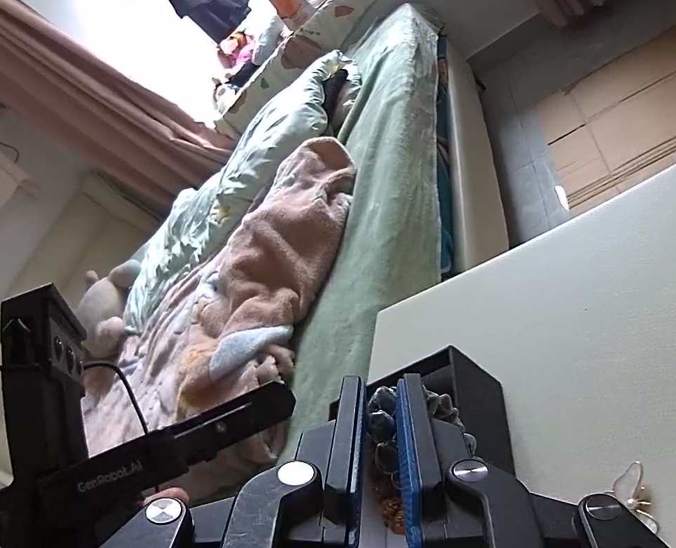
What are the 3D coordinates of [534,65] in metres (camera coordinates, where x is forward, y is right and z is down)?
(1.310, 0.693, -0.761)

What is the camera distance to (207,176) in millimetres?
2118

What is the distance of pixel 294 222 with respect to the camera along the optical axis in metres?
0.580

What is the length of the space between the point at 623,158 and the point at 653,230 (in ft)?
2.527

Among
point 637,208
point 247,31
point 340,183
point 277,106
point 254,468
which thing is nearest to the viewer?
point 637,208

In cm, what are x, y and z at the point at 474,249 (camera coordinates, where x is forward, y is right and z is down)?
(67.8, 22.1, -4.0)

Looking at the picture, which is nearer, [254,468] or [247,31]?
[254,468]

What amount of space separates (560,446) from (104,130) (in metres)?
2.410

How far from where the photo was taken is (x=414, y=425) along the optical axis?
92mm

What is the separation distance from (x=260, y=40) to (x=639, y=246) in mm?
2369

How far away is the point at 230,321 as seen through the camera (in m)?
0.526

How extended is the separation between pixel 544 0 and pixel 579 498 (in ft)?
5.117

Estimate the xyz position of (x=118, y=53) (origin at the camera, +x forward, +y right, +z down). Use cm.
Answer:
(188.0, -120.5, -117.7)

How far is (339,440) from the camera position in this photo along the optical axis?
91mm

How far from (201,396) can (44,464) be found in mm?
317

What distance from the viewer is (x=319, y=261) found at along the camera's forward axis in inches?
21.64

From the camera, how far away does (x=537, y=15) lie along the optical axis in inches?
52.35

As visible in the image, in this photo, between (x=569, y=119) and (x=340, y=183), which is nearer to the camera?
(x=340, y=183)

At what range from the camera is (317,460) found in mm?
87

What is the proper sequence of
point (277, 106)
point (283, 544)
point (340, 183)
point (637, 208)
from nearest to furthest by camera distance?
1. point (283, 544)
2. point (637, 208)
3. point (340, 183)
4. point (277, 106)

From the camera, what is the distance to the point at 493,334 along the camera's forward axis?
29.2 cm

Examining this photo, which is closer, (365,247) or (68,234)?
(365,247)

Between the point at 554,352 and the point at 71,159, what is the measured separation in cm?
284.2
